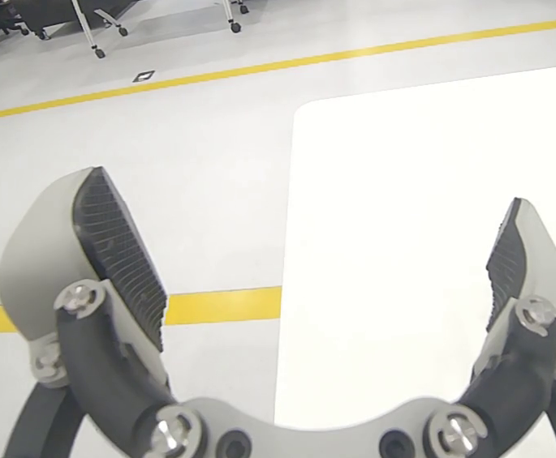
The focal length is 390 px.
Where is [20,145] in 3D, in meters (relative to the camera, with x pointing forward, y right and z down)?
(2.047, -1.301, -0.424)

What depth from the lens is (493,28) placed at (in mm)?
1700

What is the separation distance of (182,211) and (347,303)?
1193 millimetres

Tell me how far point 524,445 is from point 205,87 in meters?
1.997

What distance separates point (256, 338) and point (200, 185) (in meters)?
0.676

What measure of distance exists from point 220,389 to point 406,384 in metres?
0.806

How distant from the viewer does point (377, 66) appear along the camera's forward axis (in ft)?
5.657

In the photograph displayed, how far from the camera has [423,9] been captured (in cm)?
197.0

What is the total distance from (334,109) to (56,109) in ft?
7.282

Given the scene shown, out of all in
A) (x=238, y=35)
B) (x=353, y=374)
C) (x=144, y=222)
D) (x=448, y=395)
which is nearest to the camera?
(x=448, y=395)

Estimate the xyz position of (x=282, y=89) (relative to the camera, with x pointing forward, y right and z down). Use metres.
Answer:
(1.780, 0.016, -0.654)

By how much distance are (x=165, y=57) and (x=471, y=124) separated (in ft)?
7.489

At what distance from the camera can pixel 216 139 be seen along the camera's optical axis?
165.4cm

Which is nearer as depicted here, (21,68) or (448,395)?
(448,395)

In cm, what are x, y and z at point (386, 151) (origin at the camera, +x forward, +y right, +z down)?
(40.6, 11.7, -8.3)

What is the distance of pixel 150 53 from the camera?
94.03 inches

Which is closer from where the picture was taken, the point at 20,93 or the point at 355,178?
the point at 355,178

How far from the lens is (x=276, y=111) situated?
1.681m

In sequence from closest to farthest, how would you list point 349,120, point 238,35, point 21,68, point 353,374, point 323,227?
point 353,374, point 323,227, point 349,120, point 238,35, point 21,68

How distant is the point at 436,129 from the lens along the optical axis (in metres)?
0.408

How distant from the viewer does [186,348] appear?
1091mm

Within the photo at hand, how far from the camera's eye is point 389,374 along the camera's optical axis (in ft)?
0.914

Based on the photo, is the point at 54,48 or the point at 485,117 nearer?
the point at 485,117
